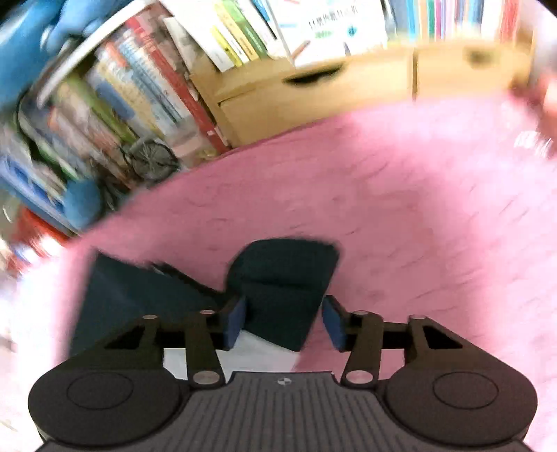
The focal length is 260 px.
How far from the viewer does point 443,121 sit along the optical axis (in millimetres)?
244

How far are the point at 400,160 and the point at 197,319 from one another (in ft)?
0.77

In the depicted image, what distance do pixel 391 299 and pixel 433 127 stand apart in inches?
7.96

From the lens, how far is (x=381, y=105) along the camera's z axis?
27.9 centimetres

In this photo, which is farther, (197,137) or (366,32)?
(197,137)

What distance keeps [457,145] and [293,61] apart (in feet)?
0.67

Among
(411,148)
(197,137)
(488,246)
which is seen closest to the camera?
(488,246)

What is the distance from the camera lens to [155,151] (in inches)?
12.96

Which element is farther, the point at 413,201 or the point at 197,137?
the point at 197,137

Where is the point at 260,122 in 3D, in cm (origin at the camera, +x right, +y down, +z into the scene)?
(-2.6, -14.8, 31.4)

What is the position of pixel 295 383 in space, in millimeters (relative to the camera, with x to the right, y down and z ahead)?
(3, 33, 55)

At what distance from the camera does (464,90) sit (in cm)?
25.8

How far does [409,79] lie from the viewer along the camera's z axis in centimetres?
26.7

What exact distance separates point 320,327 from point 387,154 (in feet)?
0.59

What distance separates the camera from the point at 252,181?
0.27 metres

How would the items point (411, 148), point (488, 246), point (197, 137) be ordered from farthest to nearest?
point (197, 137) → point (411, 148) → point (488, 246)

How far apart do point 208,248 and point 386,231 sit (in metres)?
0.17

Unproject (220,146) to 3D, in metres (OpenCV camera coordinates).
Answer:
(-0.080, -0.123, 0.331)

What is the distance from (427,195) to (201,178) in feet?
0.81

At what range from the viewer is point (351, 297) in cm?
19.2

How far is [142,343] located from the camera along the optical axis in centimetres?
6.7

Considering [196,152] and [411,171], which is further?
[196,152]

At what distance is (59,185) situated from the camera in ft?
1.01
